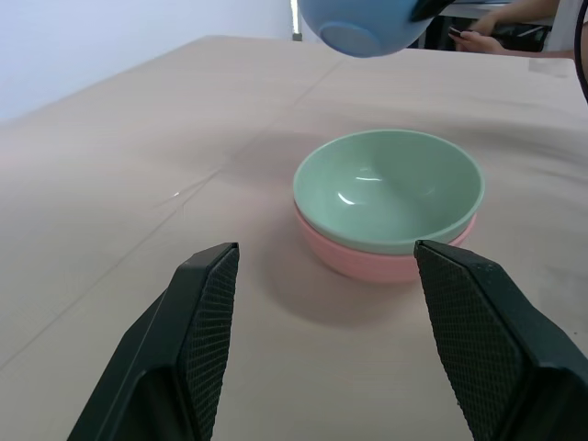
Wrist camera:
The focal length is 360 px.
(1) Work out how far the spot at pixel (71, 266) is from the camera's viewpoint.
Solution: roughly 0.313 metres
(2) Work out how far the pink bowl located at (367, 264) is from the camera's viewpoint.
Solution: roughly 0.233 metres
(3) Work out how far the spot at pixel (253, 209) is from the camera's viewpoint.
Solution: roughly 0.352 metres
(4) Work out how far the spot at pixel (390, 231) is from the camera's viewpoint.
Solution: roughly 0.295 metres
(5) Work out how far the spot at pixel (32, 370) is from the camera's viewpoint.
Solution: roughly 0.242 metres
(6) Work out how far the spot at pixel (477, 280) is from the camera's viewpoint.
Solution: roughly 0.072 metres
